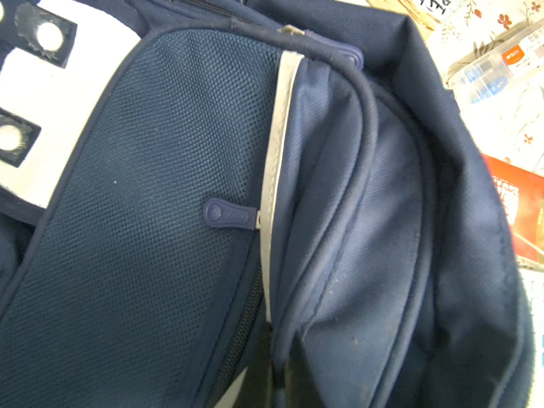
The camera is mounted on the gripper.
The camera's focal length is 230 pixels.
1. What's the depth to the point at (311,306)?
About 9 cm
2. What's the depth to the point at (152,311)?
About 11 cm
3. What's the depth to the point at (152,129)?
About 11 cm
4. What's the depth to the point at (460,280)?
About 8 cm
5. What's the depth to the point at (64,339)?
About 11 cm
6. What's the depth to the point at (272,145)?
About 9 cm
